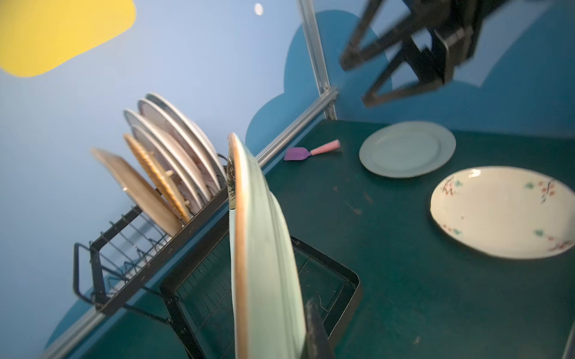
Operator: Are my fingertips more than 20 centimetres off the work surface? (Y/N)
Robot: Y
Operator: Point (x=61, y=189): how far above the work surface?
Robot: 31.7 centimetres
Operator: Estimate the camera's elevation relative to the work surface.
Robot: 41.3 centimetres
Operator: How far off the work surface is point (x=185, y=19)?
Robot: 44.6 centimetres
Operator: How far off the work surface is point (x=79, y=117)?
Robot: 39.8 centimetres
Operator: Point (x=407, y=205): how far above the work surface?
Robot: 0.0 centimetres
